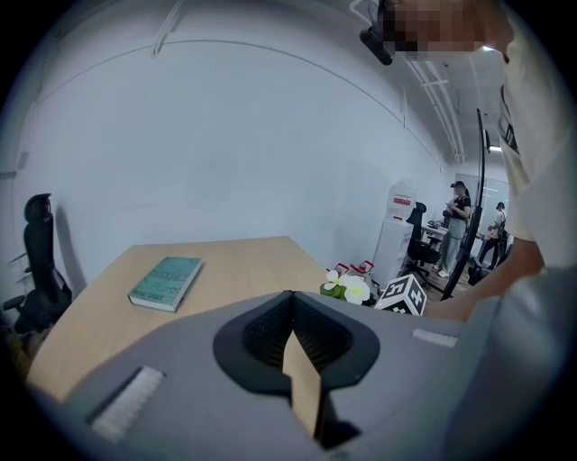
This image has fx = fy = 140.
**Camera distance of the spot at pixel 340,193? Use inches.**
Approximately 40.9 inches

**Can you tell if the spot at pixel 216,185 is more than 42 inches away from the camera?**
No

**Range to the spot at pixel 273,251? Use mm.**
Approximately 688 millimetres

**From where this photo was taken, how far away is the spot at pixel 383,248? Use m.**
Approximately 1.427 metres

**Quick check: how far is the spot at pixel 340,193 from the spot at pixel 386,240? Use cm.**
Approximately 91.6 centimetres

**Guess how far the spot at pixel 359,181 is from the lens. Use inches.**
Approximately 42.9 inches

